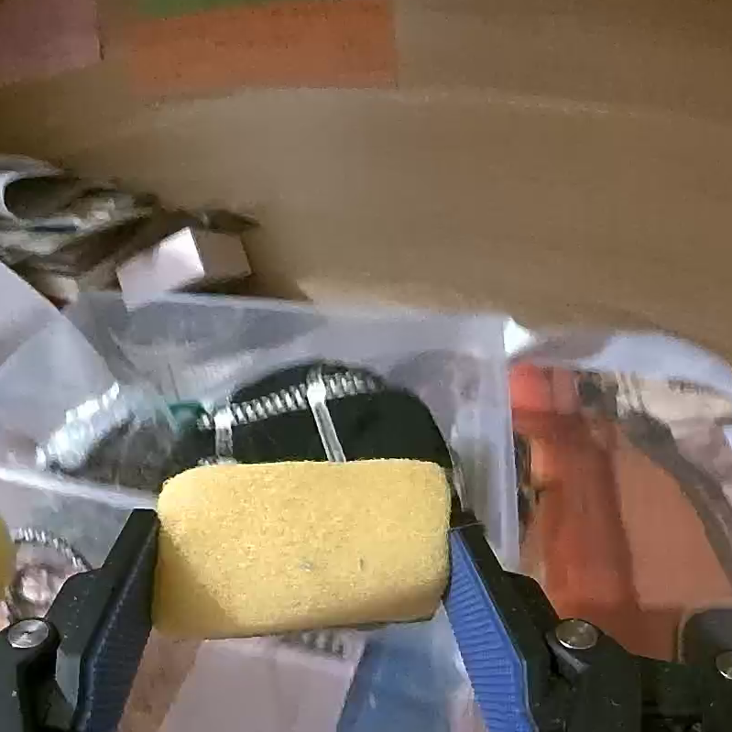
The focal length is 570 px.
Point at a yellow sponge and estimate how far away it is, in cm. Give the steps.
Pixel: (305, 545)
Opposite edges: (297, 461), (304, 632)
Size in pixels = √((304 - 297)² + (632 - 461)²) = 171 px
Physical size ≈ 3.4 cm
Distance from the camera = focal length × physical size / size in pixels = 570 × 3.4 / 171 = 11.3 cm
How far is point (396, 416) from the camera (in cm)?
23.1
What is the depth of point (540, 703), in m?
0.061
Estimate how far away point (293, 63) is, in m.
0.339
